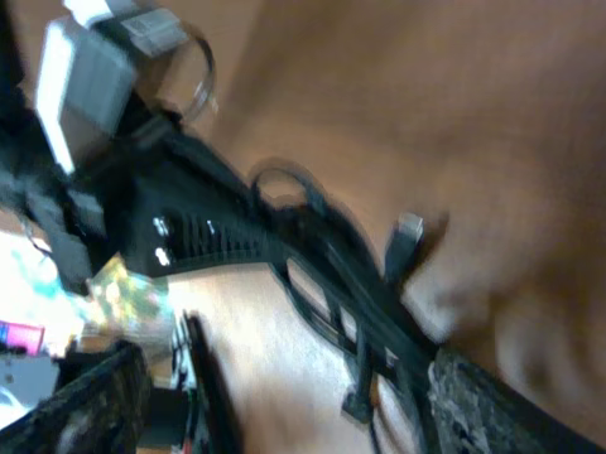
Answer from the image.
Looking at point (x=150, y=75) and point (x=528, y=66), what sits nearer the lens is point (x=150, y=75).
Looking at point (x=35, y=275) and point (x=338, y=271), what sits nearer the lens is point (x=338, y=271).
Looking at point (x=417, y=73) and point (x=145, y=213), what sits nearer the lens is point (x=145, y=213).
